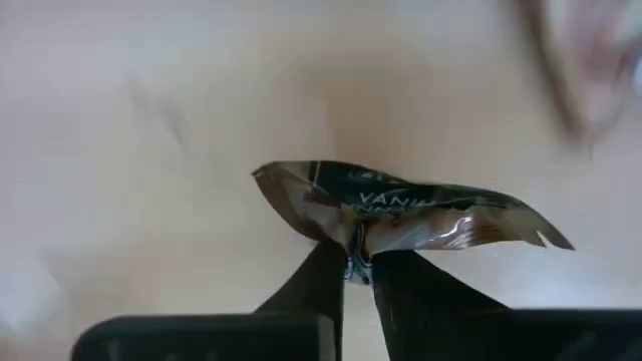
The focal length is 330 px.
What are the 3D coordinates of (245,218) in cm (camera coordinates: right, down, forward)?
(-2.7, 1.2, 11.3)

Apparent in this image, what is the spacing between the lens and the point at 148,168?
4.22 inches

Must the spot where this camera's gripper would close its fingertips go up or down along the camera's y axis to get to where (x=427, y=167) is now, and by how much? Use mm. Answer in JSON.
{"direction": "up", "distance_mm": 24}

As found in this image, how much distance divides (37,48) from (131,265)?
7.8 centimetres

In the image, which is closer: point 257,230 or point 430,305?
point 430,305

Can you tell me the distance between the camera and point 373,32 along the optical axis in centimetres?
8.7

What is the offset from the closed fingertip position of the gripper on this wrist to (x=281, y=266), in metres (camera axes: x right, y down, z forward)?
(-0.026, 0.012, 0.012)

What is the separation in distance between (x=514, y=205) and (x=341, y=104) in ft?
0.215

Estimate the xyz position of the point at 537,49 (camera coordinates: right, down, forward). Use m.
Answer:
(0.058, -0.036, 0.087)

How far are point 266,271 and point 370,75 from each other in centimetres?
7.9

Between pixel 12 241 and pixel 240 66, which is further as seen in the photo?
pixel 12 241

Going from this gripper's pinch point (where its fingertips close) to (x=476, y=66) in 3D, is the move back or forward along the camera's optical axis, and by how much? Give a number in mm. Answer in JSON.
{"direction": "back", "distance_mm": 20}

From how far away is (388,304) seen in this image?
0.267 feet

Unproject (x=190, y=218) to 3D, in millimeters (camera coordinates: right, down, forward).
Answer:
(-47, 12, 114)

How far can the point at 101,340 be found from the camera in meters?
0.035

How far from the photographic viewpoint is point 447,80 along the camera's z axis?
9.1cm

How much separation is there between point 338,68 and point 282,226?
55 millimetres

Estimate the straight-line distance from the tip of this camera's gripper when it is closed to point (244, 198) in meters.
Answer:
0.040

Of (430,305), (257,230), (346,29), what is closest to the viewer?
(430,305)

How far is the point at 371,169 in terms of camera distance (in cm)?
10.3

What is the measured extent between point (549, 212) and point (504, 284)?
0.103 feet

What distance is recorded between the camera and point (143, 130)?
4.01 inches

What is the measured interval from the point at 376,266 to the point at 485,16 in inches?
2.84

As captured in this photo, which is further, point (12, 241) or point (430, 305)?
point (12, 241)

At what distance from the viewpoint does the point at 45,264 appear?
5.01 inches

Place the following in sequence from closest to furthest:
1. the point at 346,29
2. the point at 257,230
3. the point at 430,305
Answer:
1. the point at 430,305
2. the point at 346,29
3. the point at 257,230

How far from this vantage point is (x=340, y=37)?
3.46 inches
